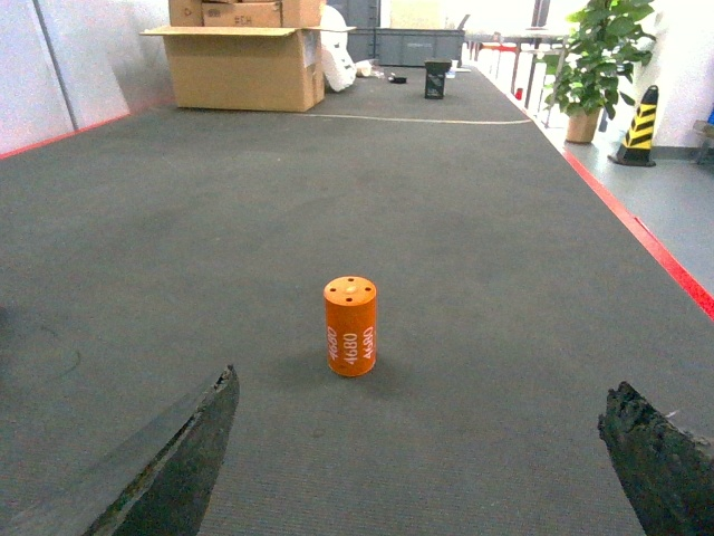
**Question:** Which lies at a shorter distance from the camera: the orange cap at (351,326) or the spot at pixel (647,350)? Answer in a sentence.
**Answer:** The orange cap at (351,326) is in front.

**Question:** Which lies at a shorter distance from the camera: the spot at pixel (56,310) or the spot at pixel (92,107)? Answer in a sentence.
**Answer:** The spot at pixel (56,310) is in front.

**Question:** Which lies at a shorter distance from the camera: the spot at pixel (562,426) or the spot at pixel (527,149)? Answer in a sentence.
**Answer:** The spot at pixel (562,426) is in front.

**Question:** Which lies at a shorter distance from the camera: the spot at pixel (60,19) or the spot at pixel (28,315)? Answer in a sentence.
**Answer:** The spot at pixel (28,315) is in front.

**Question:** I'm wondering how far the orange cap at (351,326) is from the spot at pixel (28,315). Give it in centimeters. Tell me briefly.
**Answer:** About 37.7 centimetres, straight-line.

**Question:** How far from the spot at pixel (56,310) is the spot at pixel (562,426) (centimeters)? Answer in a sentence.
**Answer:** It comes to 53.3 centimetres.

